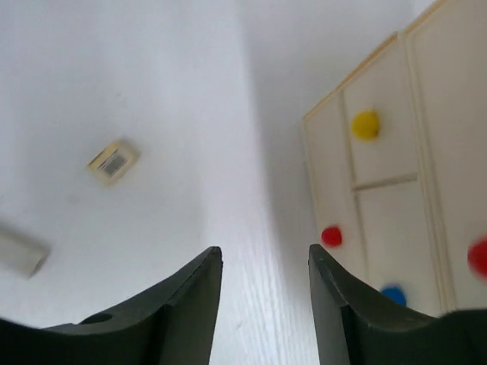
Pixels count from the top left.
How far off is the drawer at column 379, row 89 from the hand's fingertips (centimeters)?
=> 12.0
